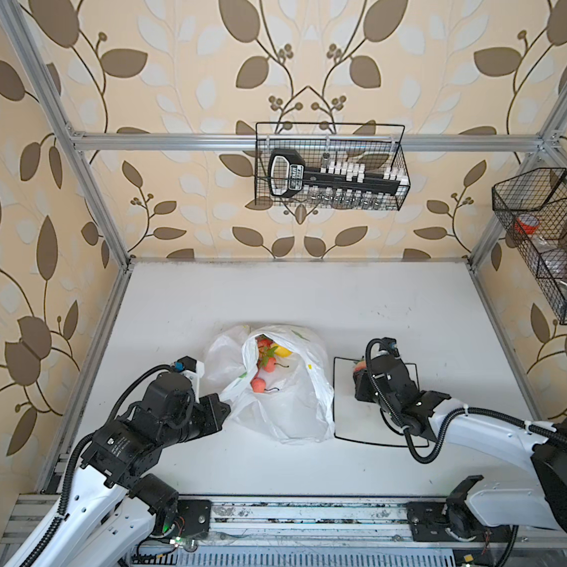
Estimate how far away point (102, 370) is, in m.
0.994
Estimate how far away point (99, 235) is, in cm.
114.5
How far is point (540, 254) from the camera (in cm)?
71.6
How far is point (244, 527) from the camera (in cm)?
75.0
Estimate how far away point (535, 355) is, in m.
0.985
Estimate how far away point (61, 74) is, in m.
0.840
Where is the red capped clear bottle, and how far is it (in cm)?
(527, 223), 89.3 cm
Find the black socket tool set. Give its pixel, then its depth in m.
(331, 182), 0.859 m
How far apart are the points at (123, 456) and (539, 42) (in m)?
1.109
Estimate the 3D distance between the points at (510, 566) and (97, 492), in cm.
75.7
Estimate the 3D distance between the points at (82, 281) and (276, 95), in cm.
72.0
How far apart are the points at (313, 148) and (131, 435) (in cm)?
76.9
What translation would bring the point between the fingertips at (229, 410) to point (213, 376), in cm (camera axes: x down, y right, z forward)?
-5.0, -4.5, 8.2
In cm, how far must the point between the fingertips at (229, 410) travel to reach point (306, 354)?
19.3
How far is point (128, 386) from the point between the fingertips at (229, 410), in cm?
20.0
